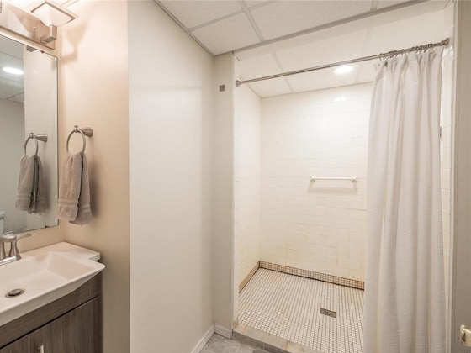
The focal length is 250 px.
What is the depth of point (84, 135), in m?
1.40
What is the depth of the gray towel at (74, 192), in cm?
132.5
